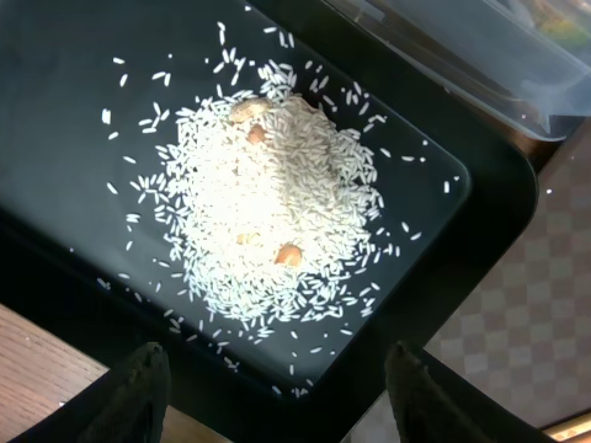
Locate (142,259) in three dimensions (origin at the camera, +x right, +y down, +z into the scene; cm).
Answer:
(-8.3, 2.0, 21.2)

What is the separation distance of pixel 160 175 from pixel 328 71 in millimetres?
98

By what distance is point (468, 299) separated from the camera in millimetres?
225

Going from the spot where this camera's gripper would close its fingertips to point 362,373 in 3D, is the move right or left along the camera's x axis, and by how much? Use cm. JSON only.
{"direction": "right", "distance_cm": 4.2}

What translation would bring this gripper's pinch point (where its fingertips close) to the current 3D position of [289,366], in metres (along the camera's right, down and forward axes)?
(0.003, 0.049, 0.135)

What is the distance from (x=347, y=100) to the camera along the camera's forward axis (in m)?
0.199

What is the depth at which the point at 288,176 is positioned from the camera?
197 millimetres

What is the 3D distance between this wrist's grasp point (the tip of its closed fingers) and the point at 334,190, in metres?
0.122

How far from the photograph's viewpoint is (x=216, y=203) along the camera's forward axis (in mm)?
204

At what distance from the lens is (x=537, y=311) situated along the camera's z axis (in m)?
0.228

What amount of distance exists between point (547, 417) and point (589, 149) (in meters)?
0.157

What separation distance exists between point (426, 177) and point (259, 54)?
0.104m

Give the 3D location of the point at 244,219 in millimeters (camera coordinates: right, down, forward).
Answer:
(-27, -1, 205)

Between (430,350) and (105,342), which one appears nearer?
(105,342)

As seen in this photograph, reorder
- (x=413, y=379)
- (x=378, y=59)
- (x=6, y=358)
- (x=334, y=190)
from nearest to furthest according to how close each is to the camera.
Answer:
(x=413, y=379)
(x=378, y=59)
(x=334, y=190)
(x=6, y=358)

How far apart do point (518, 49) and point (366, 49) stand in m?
0.073

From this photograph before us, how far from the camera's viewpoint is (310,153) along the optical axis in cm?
19.6

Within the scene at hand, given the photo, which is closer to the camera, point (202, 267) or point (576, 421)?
point (202, 267)

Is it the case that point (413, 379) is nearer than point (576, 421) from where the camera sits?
Yes

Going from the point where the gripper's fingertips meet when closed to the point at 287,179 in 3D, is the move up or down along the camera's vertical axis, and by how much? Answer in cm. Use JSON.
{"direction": "up", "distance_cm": 5.5}

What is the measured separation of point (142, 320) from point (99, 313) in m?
0.023

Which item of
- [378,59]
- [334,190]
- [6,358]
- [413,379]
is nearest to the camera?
[413,379]

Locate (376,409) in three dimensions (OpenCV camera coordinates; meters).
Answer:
(0.047, 0.111, 0.238)

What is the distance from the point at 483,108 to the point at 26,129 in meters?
0.230

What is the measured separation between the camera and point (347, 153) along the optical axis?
0.203 m

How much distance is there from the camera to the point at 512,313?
8.96 inches

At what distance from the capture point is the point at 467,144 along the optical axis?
0.194 metres
